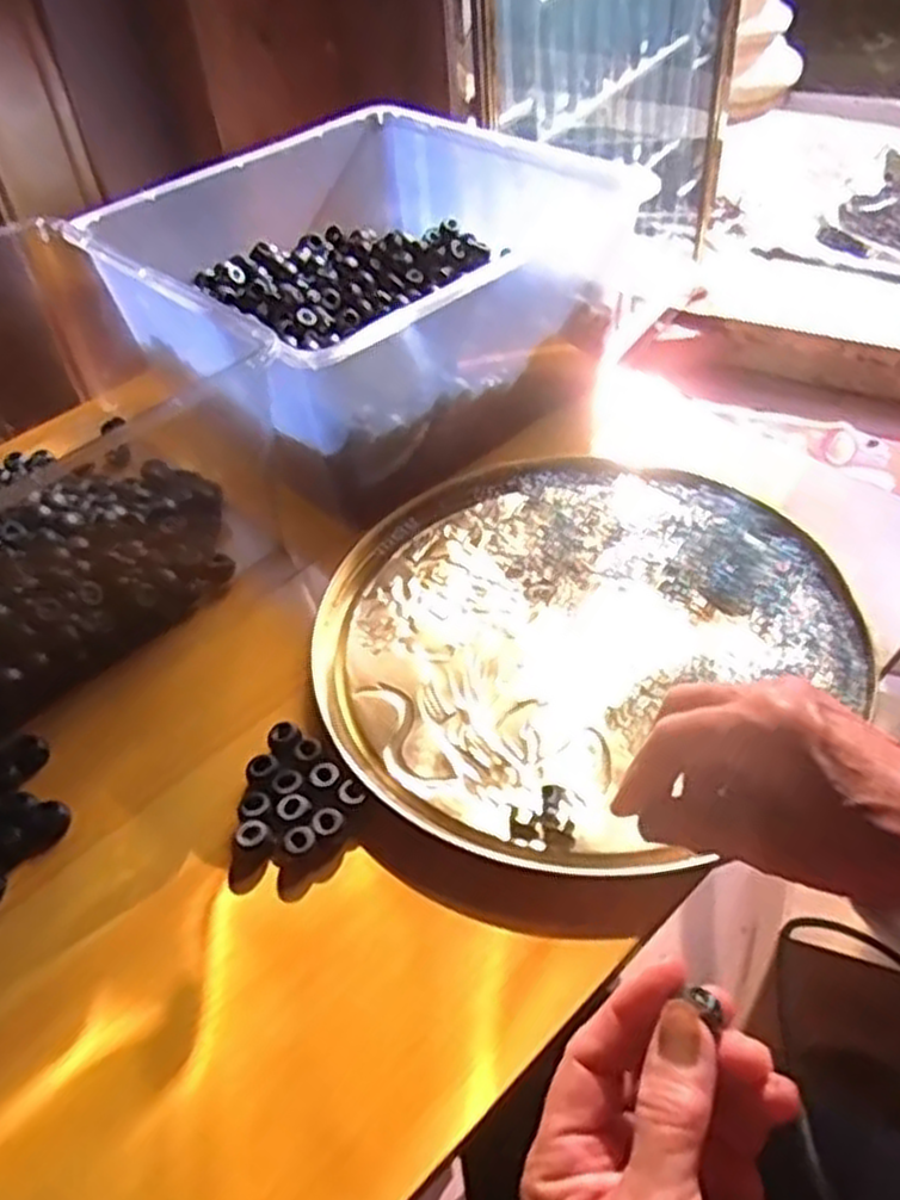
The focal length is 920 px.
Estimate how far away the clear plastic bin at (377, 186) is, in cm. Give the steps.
Endpoints: (172, 352), (645, 171)
True span: about 36.7 cm
Apparent span = sqrt((645 - 172)^2 + (352 - 171)^2) = 506 px
Depth = focal length * true span / apparent span = 920 * 36.7 / 506 = 66.7 cm
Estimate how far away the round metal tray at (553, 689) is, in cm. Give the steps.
Endpoints: (311, 667), (877, 667)
True span: about 31.9 cm
Apparent span = 877 - 311 = 566 px
Depth = focal length * true span / apparent span = 920 * 31.9 / 566 = 51.9 cm
